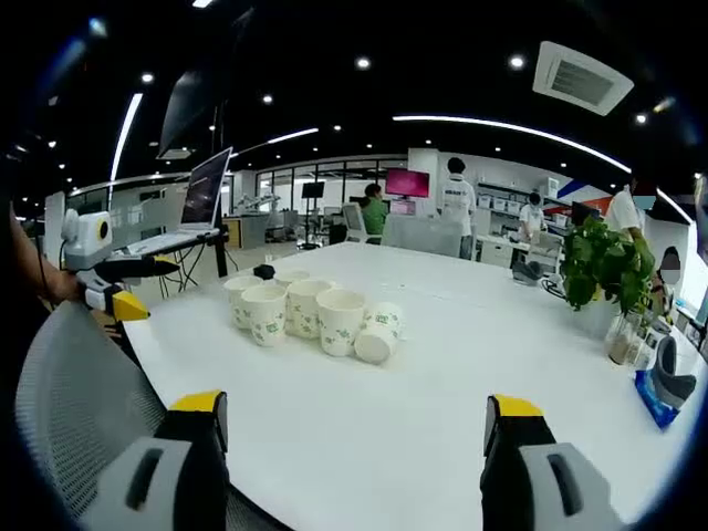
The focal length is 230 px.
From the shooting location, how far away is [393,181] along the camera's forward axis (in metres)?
2.872

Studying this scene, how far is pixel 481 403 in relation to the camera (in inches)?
9.56

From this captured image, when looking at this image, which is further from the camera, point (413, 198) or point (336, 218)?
point (336, 218)

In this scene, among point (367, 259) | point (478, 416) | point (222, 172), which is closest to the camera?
point (478, 416)

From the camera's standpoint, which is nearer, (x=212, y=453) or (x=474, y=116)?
(x=212, y=453)

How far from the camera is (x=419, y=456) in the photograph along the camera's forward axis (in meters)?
0.181

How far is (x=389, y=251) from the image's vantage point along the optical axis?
1160 millimetres

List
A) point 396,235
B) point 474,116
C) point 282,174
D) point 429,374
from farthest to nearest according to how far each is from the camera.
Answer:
point 282,174, point 474,116, point 396,235, point 429,374

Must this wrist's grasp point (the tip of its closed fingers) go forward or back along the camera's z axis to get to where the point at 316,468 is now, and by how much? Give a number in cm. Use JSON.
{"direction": "forward", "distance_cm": 3.9}

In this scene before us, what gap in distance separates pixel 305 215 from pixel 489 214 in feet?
12.126

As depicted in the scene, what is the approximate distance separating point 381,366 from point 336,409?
0.343ft

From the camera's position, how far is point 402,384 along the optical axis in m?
0.289

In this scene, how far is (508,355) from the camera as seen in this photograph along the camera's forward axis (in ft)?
1.107

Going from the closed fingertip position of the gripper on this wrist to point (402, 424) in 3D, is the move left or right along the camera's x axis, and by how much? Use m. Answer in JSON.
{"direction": "right", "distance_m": 0.042}

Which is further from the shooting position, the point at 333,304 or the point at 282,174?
the point at 282,174

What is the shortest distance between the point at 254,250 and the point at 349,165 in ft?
9.831

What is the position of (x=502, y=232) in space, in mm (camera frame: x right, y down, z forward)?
(3056, -1069, 4023)

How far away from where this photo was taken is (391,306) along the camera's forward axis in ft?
1.200

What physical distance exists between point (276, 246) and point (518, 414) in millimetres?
5299

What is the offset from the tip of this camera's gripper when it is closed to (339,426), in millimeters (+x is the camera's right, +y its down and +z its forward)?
(-28, 98, 92)

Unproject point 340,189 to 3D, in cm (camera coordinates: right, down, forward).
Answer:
(-33.6, -228.9, 529.8)

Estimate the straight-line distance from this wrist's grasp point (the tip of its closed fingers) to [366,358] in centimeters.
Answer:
21.1

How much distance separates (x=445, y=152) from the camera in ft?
13.771

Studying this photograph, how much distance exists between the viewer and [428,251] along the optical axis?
119.5 cm

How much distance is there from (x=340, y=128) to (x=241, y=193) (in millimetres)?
3140

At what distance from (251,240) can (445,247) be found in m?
4.606

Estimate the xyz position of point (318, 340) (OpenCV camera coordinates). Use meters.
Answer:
(-0.061, 0.094, 0.385)
